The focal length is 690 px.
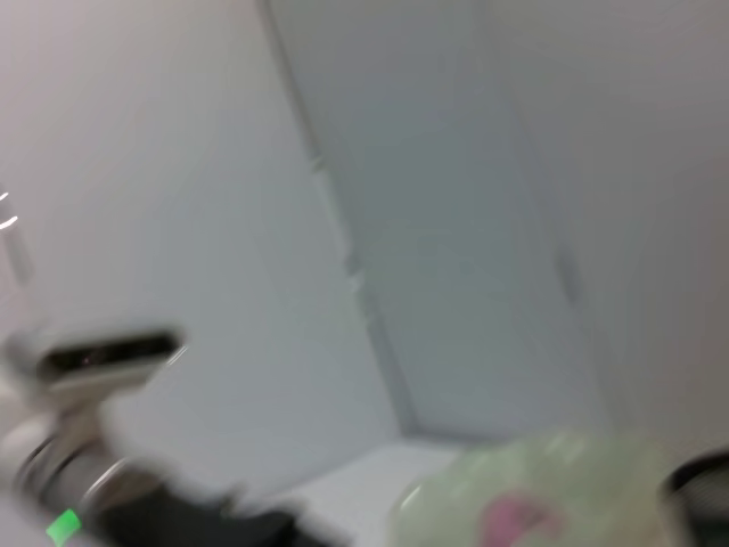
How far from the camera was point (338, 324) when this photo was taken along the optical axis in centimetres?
95.7

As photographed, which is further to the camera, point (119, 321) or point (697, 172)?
point (119, 321)

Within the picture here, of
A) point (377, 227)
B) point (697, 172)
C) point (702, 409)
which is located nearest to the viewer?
point (697, 172)

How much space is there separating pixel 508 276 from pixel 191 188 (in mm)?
423

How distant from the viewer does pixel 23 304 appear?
78.3 cm

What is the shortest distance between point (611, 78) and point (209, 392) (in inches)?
23.30

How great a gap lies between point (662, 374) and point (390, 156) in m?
0.393

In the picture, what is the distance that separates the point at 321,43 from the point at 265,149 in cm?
15.9

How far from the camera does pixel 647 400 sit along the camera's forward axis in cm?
61.0

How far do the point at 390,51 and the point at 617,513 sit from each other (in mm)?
516

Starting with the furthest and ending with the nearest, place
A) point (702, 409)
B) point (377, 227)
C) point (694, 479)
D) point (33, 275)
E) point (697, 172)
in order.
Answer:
point (377, 227) > point (33, 275) > point (702, 409) > point (697, 172) > point (694, 479)

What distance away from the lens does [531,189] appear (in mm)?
643

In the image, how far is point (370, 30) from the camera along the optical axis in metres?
0.777

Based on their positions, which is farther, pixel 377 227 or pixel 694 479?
pixel 377 227

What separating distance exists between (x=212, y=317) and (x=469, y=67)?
444 millimetres

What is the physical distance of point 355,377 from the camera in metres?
0.961

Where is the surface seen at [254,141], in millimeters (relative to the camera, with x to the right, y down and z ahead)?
(-158, -179, 928)

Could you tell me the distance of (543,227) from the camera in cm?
64.5

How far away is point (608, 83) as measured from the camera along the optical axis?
0.540m

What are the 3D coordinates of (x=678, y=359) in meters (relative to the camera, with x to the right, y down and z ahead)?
(0.250, 0.069, 0.568)

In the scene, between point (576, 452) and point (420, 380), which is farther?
point (420, 380)

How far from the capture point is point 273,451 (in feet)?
2.948

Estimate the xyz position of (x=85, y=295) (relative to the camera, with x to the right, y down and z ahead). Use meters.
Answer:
(-0.335, 0.024, 0.813)
